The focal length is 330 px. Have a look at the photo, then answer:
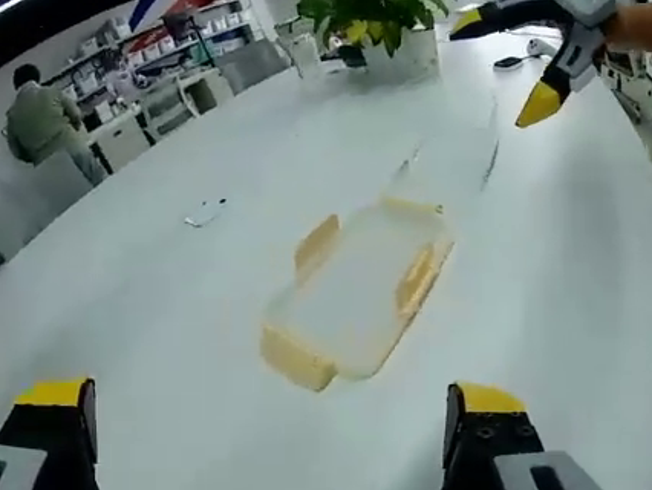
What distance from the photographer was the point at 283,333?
0.241m

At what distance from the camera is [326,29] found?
674mm

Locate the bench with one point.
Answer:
(172, 316)

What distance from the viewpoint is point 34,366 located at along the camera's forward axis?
26.7 centimetres

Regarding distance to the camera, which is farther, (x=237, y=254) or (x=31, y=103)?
(x=31, y=103)

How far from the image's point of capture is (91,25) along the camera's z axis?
11.316ft

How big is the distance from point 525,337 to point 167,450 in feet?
0.883

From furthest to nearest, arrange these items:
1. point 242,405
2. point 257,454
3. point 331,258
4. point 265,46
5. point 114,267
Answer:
point 265,46 > point 114,267 > point 331,258 > point 242,405 > point 257,454

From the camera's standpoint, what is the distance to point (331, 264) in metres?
0.297

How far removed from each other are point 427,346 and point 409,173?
230 mm

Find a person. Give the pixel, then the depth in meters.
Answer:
(39, 120), 1.364 meters

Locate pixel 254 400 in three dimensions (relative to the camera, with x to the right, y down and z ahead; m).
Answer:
(-0.047, 0.111, 0.209)

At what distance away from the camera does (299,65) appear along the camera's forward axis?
88.6 cm

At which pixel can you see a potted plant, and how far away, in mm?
[374,6], 562 mm

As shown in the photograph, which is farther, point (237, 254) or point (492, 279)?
point (237, 254)

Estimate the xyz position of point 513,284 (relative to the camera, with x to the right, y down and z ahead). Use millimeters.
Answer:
(151, 31, 226)

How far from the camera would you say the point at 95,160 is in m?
1.887

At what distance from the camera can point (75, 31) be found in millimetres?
3274

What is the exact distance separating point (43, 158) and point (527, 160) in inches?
95.80

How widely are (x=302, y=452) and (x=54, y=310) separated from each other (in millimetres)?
430

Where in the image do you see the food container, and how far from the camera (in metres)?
[358,288], 0.267 metres
